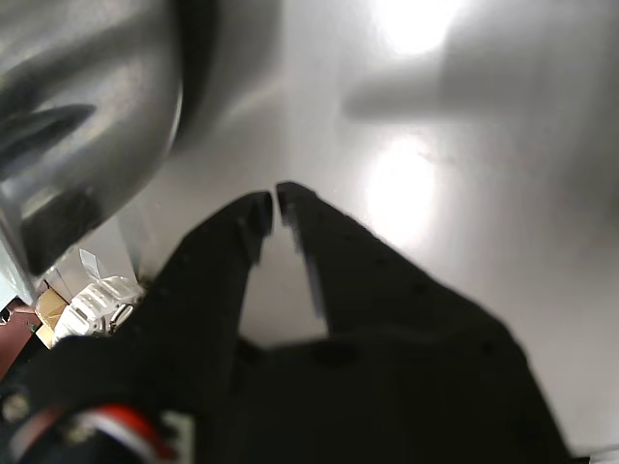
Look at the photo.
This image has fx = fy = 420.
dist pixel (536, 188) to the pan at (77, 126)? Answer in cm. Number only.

14.3

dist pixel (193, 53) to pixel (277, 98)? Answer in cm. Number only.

4.1

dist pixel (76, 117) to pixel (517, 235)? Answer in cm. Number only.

14.7

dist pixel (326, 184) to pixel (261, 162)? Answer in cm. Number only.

3.0

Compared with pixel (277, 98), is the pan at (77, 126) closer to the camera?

Yes.

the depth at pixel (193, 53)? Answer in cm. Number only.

15.0

